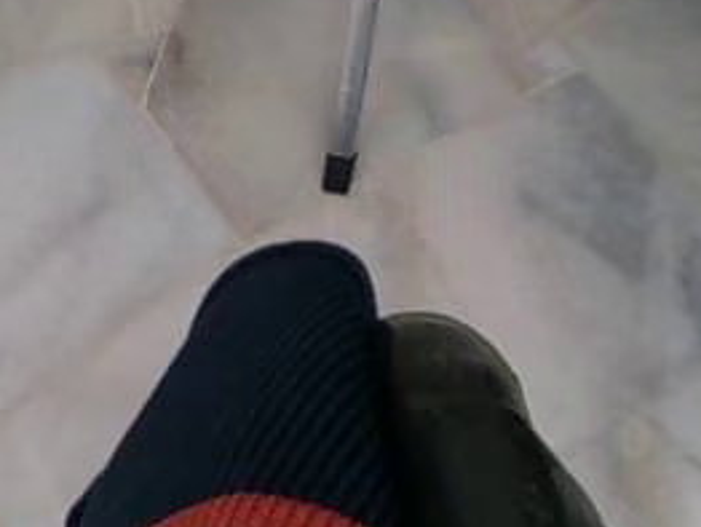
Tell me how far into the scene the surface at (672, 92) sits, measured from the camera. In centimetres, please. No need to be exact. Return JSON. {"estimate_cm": 94}
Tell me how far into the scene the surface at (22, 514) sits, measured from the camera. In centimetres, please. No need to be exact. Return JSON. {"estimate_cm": 76}
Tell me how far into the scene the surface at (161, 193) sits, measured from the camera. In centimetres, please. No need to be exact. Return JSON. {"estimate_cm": 88}
